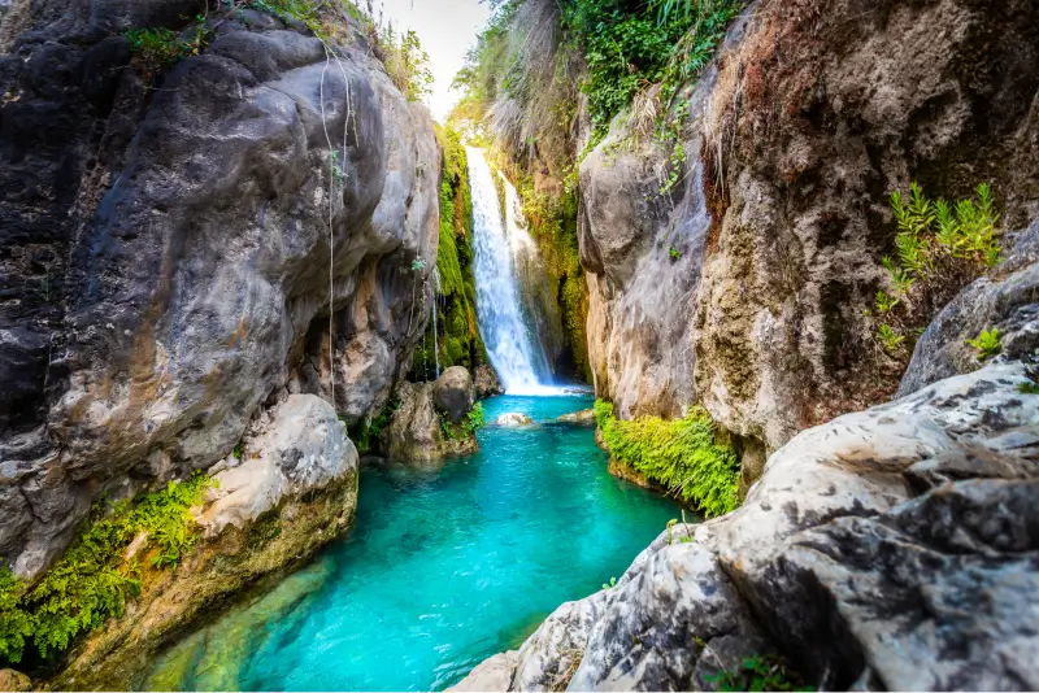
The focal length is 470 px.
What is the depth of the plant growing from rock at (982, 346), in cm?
209.6
